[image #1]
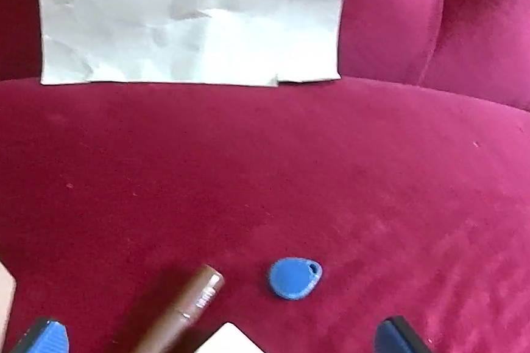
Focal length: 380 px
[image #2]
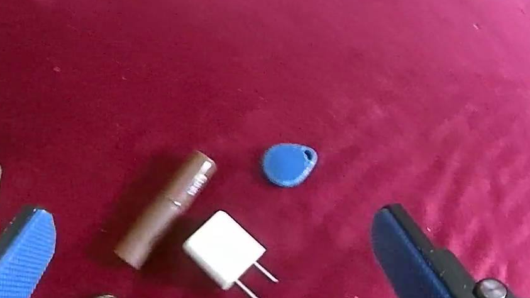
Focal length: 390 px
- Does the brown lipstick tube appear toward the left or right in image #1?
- Left
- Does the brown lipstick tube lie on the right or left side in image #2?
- Left
